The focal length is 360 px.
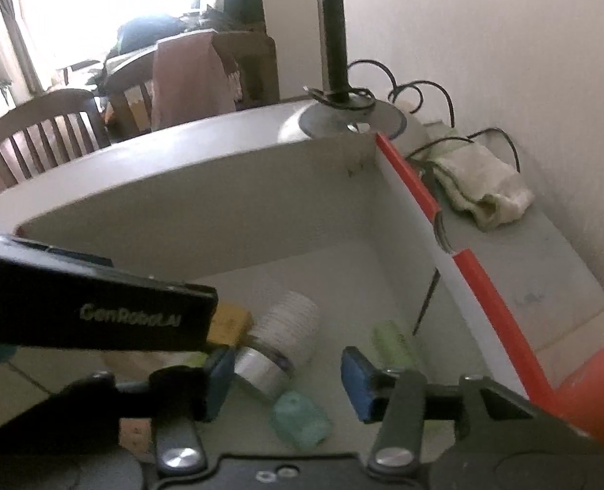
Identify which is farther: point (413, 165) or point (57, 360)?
point (413, 165)

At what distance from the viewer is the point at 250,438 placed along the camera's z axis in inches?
7.71

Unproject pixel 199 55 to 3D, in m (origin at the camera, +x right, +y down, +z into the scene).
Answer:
(-0.244, -0.468, 0.775)

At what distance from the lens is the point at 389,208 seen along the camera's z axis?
236mm

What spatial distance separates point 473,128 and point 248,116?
0.325 metres

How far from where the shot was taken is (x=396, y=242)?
23.8 cm

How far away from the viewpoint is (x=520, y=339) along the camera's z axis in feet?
0.410

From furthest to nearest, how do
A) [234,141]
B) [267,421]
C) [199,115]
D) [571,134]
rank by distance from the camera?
[199,115]
[234,141]
[571,134]
[267,421]

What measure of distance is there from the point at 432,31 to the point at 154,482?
62.3cm

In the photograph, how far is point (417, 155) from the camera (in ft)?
1.178

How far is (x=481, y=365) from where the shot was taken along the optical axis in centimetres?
14.8

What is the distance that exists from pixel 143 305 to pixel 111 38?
3731 millimetres

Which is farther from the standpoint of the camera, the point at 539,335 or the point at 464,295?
the point at 539,335

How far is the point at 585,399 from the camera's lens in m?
0.147

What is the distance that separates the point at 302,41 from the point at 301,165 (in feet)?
6.040

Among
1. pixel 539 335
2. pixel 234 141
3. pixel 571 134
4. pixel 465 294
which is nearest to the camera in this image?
pixel 465 294

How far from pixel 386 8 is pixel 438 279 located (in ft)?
2.033

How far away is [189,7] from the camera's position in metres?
2.609

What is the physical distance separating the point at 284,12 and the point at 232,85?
1.079 meters

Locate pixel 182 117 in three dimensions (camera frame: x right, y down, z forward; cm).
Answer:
(-30.3, -33.1, 85.4)

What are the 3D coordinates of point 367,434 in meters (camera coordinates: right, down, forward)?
(0.041, 0.114, 0.197)

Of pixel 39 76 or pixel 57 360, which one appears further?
pixel 39 76

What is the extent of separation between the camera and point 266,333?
20.6 centimetres
